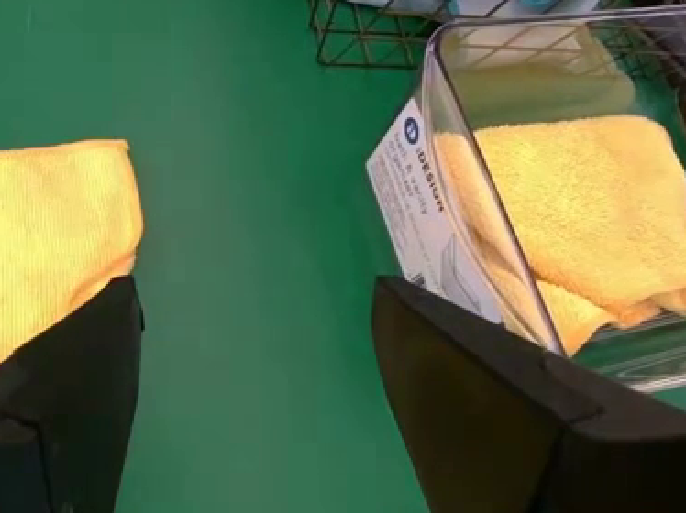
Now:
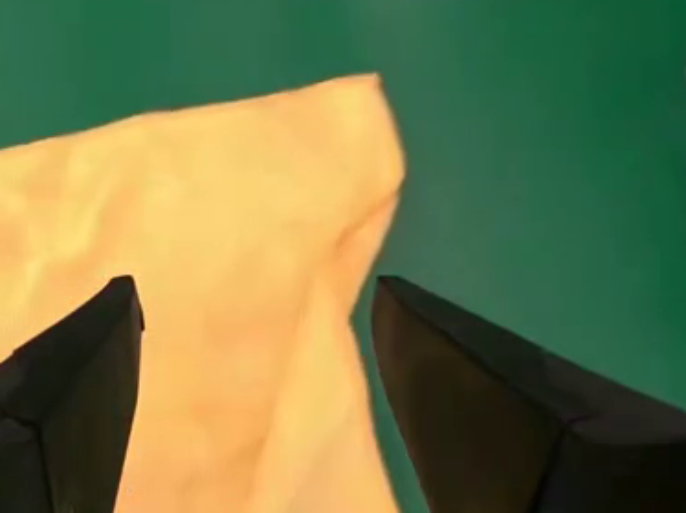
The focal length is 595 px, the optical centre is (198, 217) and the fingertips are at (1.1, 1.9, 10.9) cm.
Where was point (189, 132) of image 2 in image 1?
out of view
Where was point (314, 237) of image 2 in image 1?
[56, 291]
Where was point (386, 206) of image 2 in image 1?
[123, 264]
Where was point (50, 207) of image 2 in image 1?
out of view
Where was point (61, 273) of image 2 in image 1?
out of view
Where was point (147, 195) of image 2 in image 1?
out of view
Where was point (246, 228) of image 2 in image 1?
out of view
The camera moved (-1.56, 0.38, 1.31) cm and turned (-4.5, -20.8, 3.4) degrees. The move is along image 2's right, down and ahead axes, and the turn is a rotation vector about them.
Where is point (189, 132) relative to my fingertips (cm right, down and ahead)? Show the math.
Same point in image 1: out of view, so can't triangulate
Depth by eye ≈ 30.0 cm
Right of the camera = (x - centre x) · depth / focal length = (189 - 198) · 30.0 / 595 = -0.5 cm
Down from the camera = (y - centre y) · depth / focal length = (132 - 217) · 30.0 / 595 = -4.3 cm
From the fingertips = (right, down, depth) - fingertips = (-0.5, -4.3, 30.0) - (1.1, 1.9, 10.9) = (-1.6, -6.2, 19.1) cm
Between the fingers? no
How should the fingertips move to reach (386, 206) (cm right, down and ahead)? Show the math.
Same point in image 1: (123, 264)
Lens distortion: small
Without the rotation = (123, 264) rotated by (4.5, 20.8, -3.4) degrees = (344, 215)
Shift in x = 344 - 386 = -42 px
Pixels from centre = 344 - 198 = 146 px
Depth = (focal length · move right - pixels from centre · move ahead) / shift = (595 · (-1.56) - 146 · 1.31) / (-42) = (-928.2 - 191.26) / (-42) = -1119.46 / (-42) = 26.7 cm
Right of the camera = (x - centre x) · depth / focal length = (386 - 198) · 26.7 / 595 = 8.4 cm
Down from the camera = (y - centre y) · depth / focal length = (206 - 217) · 26.7 / 595 = -0.5 cm
From the fingertips = (right, down, depth) - fingertips = (8.4, -0.5, 26.7) - (1.1, 1.9, 10.9) = (7.3, -2.4, 15.8) cm
Between the fingers? no
